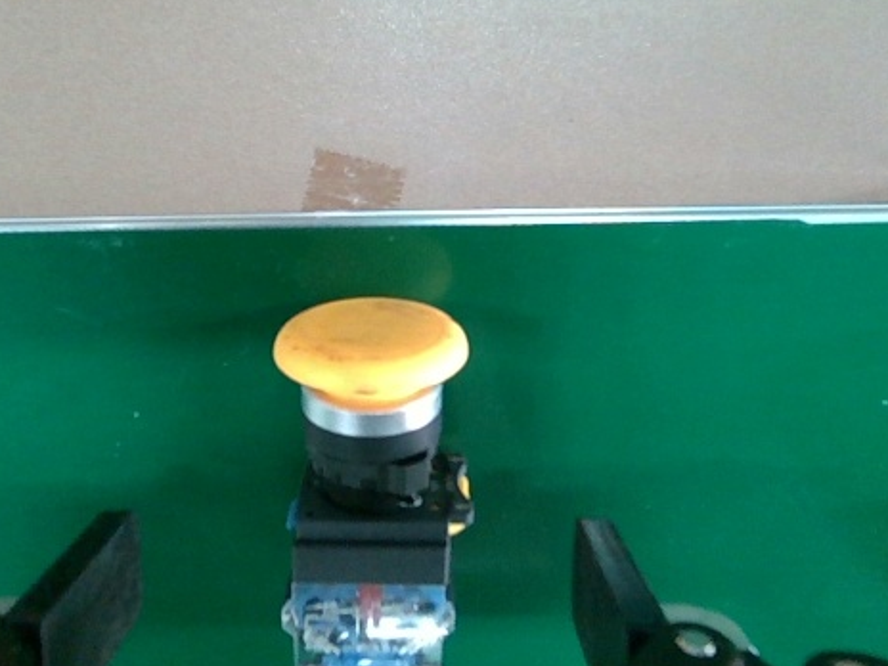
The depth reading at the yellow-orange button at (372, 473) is 146mm.
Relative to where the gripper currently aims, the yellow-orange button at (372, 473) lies 3mm right and 21mm up.
